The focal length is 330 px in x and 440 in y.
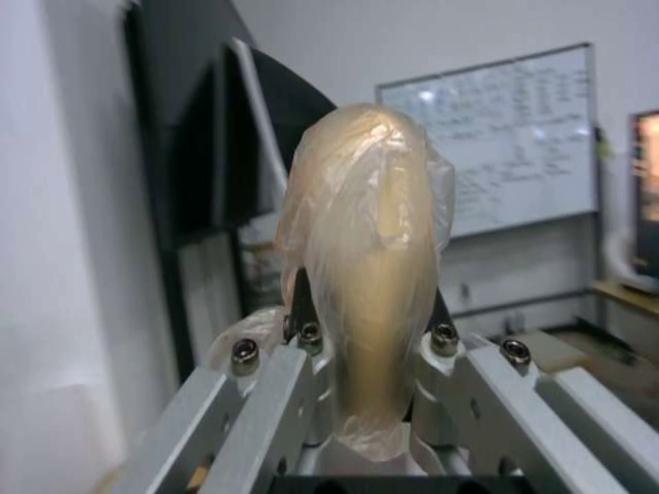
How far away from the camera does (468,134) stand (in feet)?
7.699

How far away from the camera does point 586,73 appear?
7.555 feet

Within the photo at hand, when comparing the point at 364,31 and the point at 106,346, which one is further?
the point at 364,31

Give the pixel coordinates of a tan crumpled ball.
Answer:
(367, 274)

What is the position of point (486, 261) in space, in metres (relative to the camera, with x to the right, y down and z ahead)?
(1.257, 0.088, 2.666)

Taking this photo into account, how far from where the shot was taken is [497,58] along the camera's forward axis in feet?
7.843

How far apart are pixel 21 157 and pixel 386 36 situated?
226.9 centimetres

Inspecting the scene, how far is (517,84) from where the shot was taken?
231.4 cm

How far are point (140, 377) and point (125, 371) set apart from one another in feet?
0.146

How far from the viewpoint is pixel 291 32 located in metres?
2.438

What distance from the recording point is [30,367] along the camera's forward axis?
70.0 cm

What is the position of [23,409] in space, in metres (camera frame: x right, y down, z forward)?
(-0.664, 0.263, 0.711)

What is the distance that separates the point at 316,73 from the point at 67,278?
2101 mm

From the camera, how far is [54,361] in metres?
0.697

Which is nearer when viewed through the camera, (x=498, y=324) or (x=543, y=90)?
(x=543, y=90)

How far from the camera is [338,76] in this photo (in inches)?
96.58

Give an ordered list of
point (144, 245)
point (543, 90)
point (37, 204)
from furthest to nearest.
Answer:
point (543, 90)
point (144, 245)
point (37, 204)

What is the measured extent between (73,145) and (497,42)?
2.620 meters
